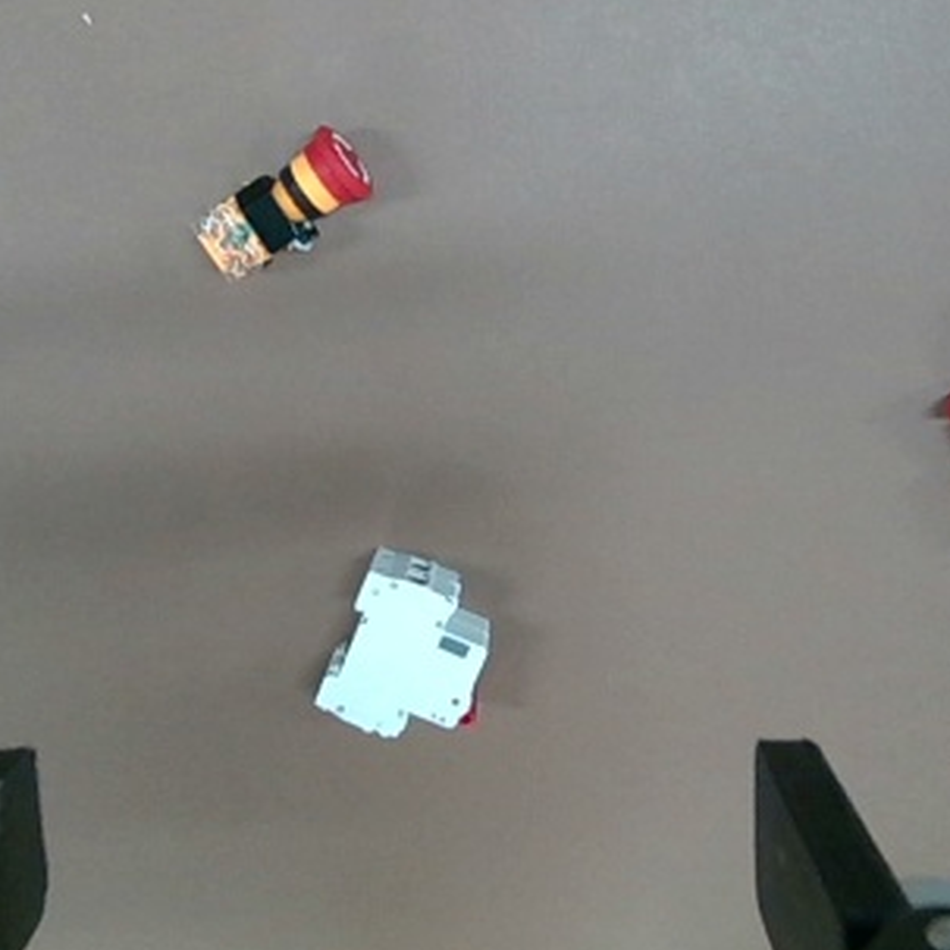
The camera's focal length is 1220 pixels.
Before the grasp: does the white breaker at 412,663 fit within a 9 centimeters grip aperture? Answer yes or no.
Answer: yes
